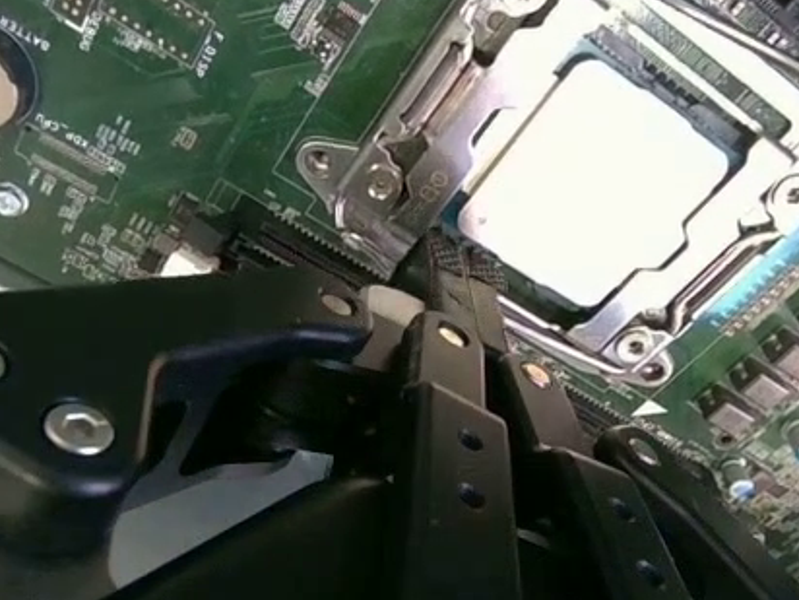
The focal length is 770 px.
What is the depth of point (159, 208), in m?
0.17
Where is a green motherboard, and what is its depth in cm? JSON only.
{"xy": [165, 57], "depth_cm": 14.9}
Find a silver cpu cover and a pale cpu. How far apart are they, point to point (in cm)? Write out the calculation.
Silver cpu cover: pixel (483, 26), depth ≈ 13.9 cm
Pale cpu: pixel (600, 175), depth ≈ 15.0 cm
Offset in the image plane ≈ 3.5 cm
Depth offset = 15.0 − 13.9 = 1.1 cm
Straight-line distance = √(offset in the image plane² + depth offset²) = √(3.5² + 1.1²) = 3.7 cm
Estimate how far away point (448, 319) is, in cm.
12.5
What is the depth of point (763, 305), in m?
0.17
